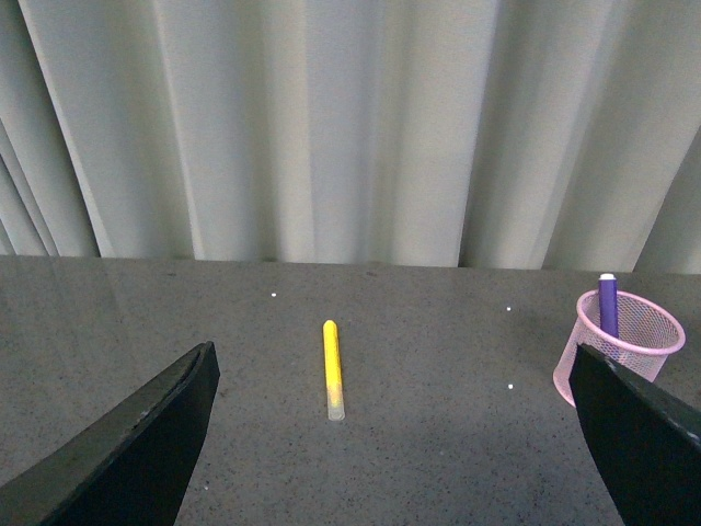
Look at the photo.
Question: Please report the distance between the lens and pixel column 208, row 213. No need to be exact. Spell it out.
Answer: five hundred ninety-eight millimetres

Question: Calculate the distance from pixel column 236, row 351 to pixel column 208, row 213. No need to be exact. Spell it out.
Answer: two hundred fourteen millimetres

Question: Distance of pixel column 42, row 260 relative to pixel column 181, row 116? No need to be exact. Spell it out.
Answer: three hundred twenty-one millimetres

